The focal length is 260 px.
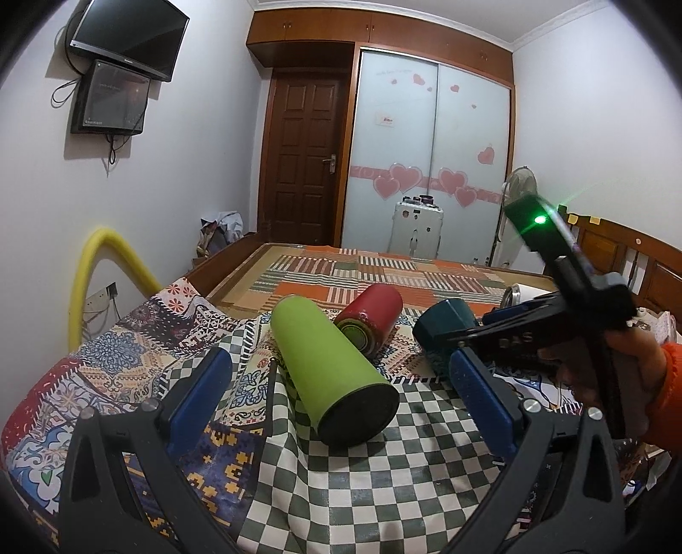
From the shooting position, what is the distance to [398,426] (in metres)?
0.192

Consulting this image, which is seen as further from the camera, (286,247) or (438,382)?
(286,247)

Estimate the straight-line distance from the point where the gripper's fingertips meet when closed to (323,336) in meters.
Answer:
0.088

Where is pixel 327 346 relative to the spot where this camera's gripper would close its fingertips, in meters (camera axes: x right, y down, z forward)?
(-0.011, 0.022, 0.071)

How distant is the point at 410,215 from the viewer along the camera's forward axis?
5.899 feet

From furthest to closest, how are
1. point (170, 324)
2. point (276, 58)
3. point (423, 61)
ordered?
1. point (276, 58)
2. point (423, 61)
3. point (170, 324)

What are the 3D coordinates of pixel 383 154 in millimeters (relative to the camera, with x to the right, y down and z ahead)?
(351, -1000, 2004)

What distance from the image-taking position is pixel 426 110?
1838 millimetres

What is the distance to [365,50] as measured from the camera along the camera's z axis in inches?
65.00

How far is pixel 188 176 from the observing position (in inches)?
56.11

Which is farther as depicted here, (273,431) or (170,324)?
(170,324)

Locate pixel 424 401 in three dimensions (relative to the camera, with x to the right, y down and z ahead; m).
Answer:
(0.080, 0.122, 0.222)

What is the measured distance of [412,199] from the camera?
1911mm

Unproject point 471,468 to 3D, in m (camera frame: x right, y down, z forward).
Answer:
(0.100, 0.149, 0.141)

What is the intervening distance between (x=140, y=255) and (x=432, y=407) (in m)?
1.424

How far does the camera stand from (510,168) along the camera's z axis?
194.0 centimetres

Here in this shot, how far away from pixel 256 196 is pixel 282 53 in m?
1.604

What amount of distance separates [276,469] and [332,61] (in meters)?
2.971

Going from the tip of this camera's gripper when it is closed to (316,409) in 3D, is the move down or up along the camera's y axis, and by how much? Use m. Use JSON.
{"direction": "down", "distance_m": 0.054}

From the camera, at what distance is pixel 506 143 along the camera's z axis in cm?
187.0

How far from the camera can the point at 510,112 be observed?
1749 millimetres

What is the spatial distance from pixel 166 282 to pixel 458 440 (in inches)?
64.90

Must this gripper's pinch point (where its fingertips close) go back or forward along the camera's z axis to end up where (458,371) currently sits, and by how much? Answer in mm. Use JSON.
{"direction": "back", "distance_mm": 32}

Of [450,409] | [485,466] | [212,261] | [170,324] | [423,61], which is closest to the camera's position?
[485,466]

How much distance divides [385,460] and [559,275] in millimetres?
176

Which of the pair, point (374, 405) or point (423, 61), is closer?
point (374, 405)

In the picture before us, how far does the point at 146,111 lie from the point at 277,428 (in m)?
1.467
